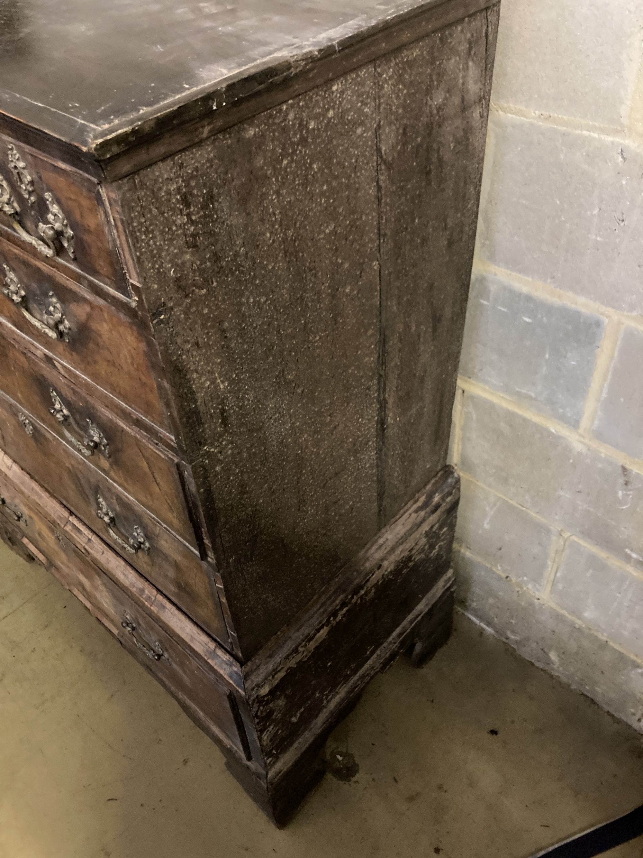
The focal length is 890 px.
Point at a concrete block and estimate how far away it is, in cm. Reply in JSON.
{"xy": [531, 348], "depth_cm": 193.2}
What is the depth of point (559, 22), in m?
1.56
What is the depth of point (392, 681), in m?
2.51
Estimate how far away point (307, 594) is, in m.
1.93
